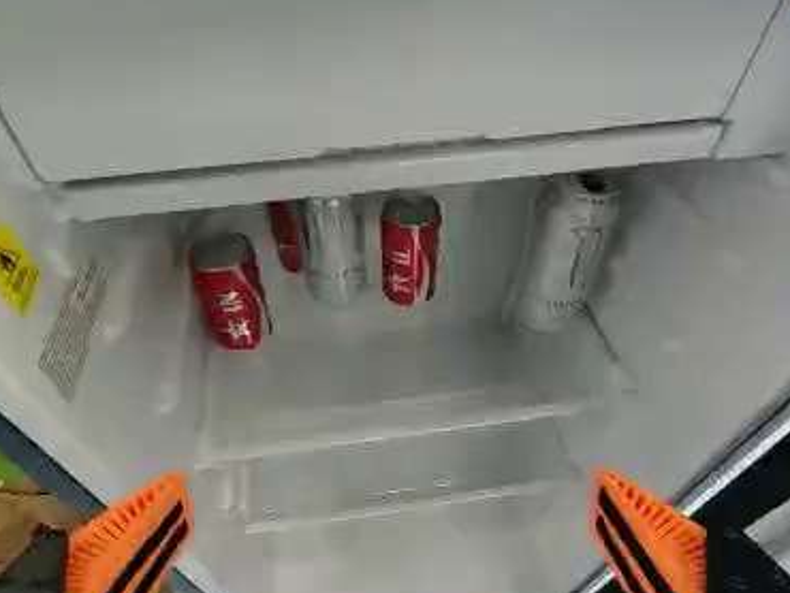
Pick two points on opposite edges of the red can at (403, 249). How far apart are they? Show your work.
Real span ≈ 5.3 cm
Opposite edges: (383, 249), (438, 249)
Span in the image = 438 − 383 = 55 px
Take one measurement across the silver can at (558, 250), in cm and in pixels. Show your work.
Real span ≈ 6.5 cm
Opposite edges: (529, 242), (603, 262)
Span in the image = √((603 − 529)² + (262 − 242)²) = 77 px
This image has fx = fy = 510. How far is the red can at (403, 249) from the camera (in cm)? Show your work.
Distance from the camera = focal length × real span ÷ span in the image = 510 × 5.3 ÷ 55 = 49.1 cm
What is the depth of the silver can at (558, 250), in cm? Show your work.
Distance from the camera = focal length × real span ÷ span in the image = 510 × 6.5 ÷ 77 = 43.1 cm
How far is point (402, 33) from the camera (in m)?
0.20
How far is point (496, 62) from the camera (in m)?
0.22
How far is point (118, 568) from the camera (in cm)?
13.5
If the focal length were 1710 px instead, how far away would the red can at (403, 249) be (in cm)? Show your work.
Distance from the camera = focal length × real span ÷ span in the image = 1710 × 5.3 ÷ 55 = 164.8 cm
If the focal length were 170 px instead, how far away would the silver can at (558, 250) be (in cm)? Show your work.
Distance from the camera = focal length × real span ÷ span in the image = 170 × 6.5 ÷ 77 = 14.4 cm
